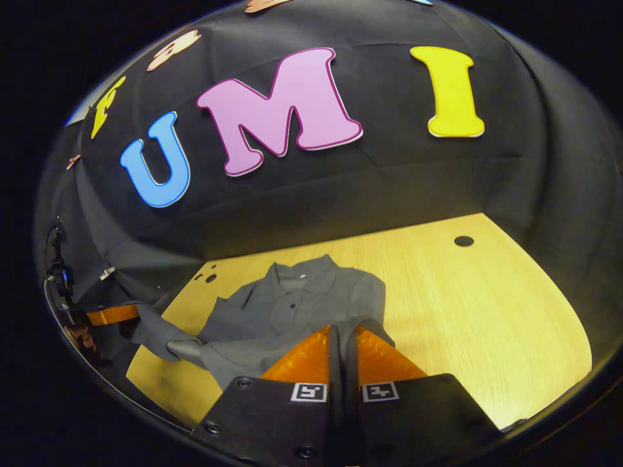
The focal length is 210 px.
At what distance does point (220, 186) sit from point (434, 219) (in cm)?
64.8

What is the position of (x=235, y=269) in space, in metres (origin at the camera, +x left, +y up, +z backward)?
(0.280, -0.145, -0.714)

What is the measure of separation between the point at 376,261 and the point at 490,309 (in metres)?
0.315

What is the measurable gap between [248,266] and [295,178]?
0.392 meters

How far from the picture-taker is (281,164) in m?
0.490

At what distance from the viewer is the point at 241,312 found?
489 mm

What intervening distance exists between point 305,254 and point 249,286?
20.6cm

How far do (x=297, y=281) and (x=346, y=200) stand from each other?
28.0cm

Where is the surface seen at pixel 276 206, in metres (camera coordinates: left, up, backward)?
(0.100, 0.087, -0.584)

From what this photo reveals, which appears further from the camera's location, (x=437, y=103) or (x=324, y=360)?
(x=437, y=103)

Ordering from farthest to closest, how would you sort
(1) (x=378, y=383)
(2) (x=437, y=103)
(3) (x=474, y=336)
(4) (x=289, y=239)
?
(4) (x=289, y=239) → (2) (x=437, y=103) → (3) (x=474, y=336) → (1) (x=378, y=383)

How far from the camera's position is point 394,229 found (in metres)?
0.604

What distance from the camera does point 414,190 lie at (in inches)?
19.67

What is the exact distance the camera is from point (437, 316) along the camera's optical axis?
294mm

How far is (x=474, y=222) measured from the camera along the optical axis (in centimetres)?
49.0

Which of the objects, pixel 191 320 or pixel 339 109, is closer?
pixel 339 109

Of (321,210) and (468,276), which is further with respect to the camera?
(321,210)

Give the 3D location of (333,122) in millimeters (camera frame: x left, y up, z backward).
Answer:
(-42, 282, -403)

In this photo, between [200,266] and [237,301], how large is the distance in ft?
1.420

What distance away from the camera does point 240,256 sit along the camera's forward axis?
2.533ft

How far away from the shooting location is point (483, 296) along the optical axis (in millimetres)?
280

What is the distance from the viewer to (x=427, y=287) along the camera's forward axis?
37.1 cm

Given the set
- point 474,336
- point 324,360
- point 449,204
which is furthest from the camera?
point 449,204
